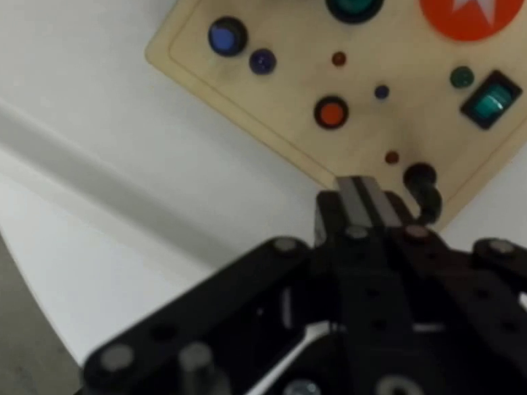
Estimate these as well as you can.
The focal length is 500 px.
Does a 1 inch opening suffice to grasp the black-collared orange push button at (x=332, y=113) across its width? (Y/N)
Y
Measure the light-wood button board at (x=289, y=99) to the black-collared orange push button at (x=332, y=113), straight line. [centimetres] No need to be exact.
~2 centimetres
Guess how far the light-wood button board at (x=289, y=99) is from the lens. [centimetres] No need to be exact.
~20 centimetres
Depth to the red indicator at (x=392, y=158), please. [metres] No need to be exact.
~0.21 metres
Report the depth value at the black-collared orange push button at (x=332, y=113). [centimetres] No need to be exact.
~20 centimetres
